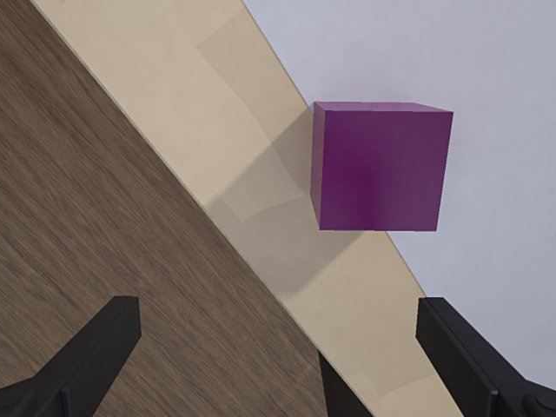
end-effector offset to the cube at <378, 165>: Right 3.6 cm, then up 4.1 cm, then forward 3.5 cm
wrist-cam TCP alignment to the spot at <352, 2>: Right 3.0 cm, then up 10.4 cm
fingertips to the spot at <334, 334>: Right 3.1 cm, then down 5.7 cm, then forward 8.9 cm
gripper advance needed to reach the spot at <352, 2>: 7.3 cm
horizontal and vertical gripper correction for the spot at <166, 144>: Left 5.2 cm, then up 4.5 cm
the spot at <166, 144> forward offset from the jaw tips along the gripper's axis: 7.8 cm
